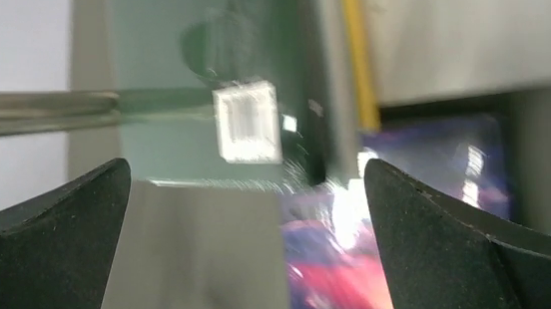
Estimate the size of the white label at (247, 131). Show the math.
Physical size ≈ 3.5 cm
Opposite edges: (243, 83), (251, 163)
Size in pixels = sqrt((251 - 243)^2 + (163 - 83)^2) = 80 px
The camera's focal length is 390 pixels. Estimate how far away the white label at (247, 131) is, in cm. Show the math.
Depth = focal length * physical size / size in pixels = 390 * 3.5 / 80 = 17.1 cm
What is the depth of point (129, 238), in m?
0.486
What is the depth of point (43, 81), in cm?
60.1
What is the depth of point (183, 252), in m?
0.408
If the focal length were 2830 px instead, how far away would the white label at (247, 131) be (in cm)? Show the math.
Depth = focal length * physical size / size in pixels = 2830 * 3.5 / 80 = 123.8 cm
